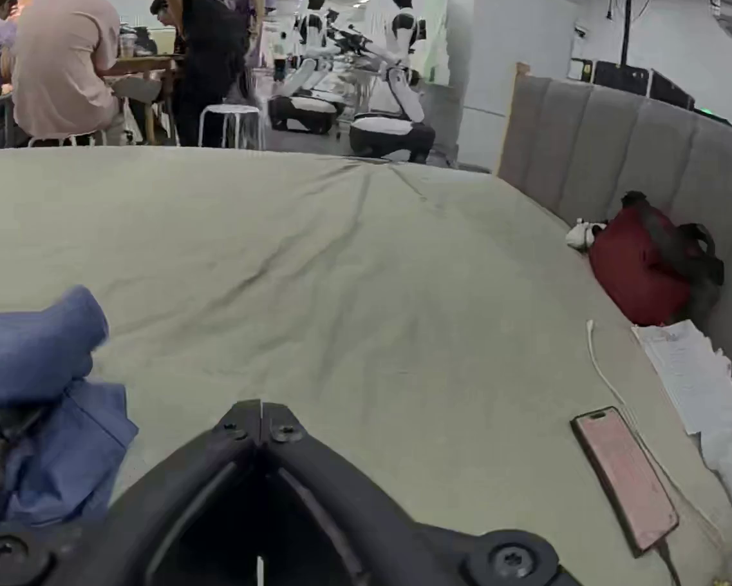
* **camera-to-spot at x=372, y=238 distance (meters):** 0.59
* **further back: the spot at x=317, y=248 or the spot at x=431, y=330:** spot at x=317, y=248
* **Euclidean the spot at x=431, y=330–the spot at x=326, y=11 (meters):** 3.97
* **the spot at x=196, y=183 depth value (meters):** 0.66
